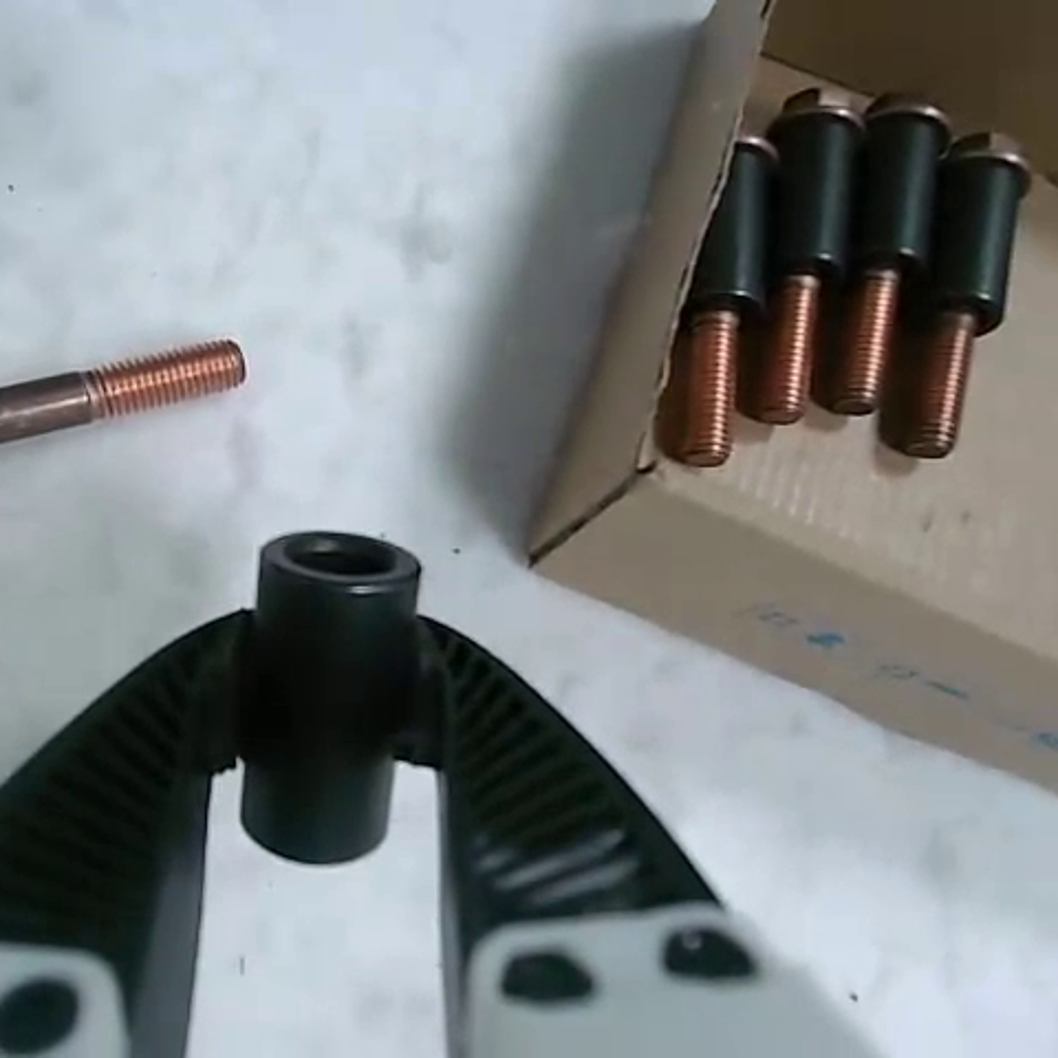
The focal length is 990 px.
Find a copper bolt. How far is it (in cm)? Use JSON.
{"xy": [783, 380], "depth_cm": 19.6}
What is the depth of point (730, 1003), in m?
0.076
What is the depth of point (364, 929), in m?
0.165
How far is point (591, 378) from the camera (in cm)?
20.5
